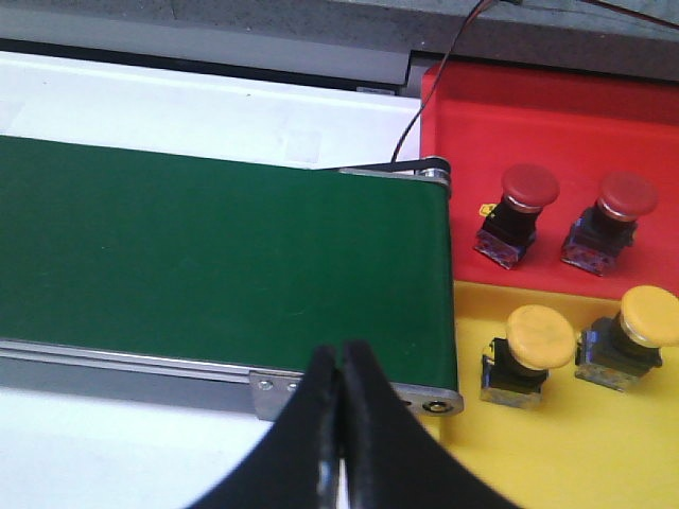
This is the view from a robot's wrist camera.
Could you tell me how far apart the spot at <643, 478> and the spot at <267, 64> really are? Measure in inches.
18.2
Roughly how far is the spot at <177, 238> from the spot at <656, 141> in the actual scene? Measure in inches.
18.0
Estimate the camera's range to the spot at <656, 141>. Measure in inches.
20.0
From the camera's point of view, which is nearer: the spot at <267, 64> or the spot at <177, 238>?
spot at <177, 238>
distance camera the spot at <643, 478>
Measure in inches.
12.5
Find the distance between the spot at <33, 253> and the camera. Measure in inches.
12.2
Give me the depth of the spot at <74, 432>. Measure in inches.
12.5
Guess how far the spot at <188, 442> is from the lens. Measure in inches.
12.5
